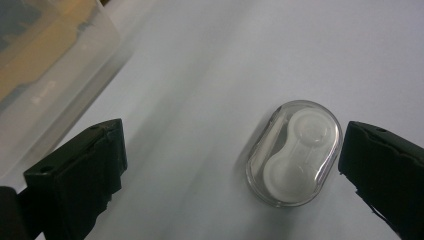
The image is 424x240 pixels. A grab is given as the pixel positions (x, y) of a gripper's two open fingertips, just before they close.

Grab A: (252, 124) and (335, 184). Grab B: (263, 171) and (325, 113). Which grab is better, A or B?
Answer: A

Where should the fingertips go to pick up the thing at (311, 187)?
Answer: [[246, 125], [343, 179]]

